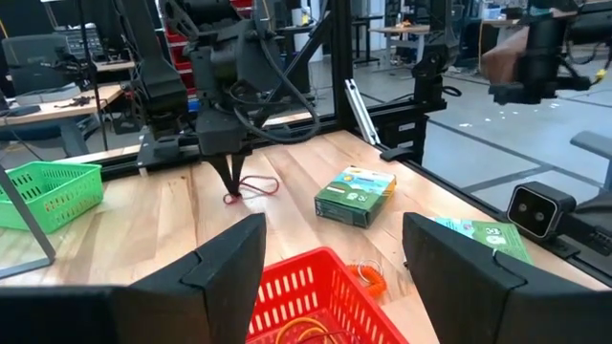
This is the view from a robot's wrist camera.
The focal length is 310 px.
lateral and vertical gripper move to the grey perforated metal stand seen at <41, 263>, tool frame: Left by 32.4 cm, then down by 16.5 cm
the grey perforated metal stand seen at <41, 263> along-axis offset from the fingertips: 20.4 cm
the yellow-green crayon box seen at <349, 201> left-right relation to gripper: Right
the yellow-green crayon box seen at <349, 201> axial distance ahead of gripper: 24.6 cm
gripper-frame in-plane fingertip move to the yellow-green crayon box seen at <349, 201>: Right by 3.9 cm, then down by 10.3 cm
